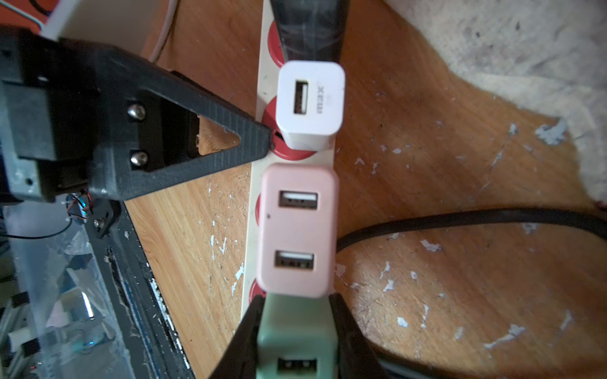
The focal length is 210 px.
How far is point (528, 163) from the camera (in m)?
0.107
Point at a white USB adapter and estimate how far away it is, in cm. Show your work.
Pixel: (310, 82)
Edges: (276, 103), (343, 107)
Apparent size = sqrt((343 - 276)^2 + (107 - 103)^2) = 67 px
Physical size ≈ 2.2 cm
Depth = focal length * physical size / apparent size = 210 * 2.2 / 67 = 6.9 cm
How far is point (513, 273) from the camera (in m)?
0.110
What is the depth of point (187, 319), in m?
0.232
